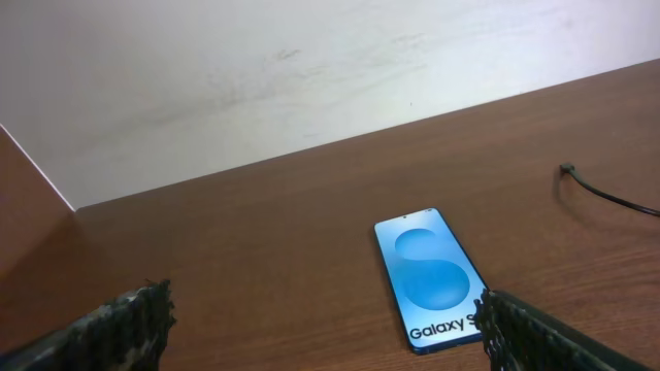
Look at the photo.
- I need the distance from the fingertips to the phone located at 436,281. [cm] No need to be exact. Return JSON.
- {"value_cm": 22}
